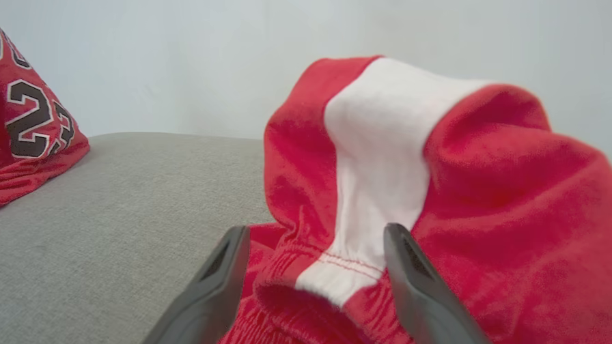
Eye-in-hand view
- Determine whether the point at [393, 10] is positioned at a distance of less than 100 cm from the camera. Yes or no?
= Yes
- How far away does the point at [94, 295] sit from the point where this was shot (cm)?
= 18.9
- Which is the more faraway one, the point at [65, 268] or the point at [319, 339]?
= point at [65, 268]
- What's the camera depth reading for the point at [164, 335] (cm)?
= 6.7
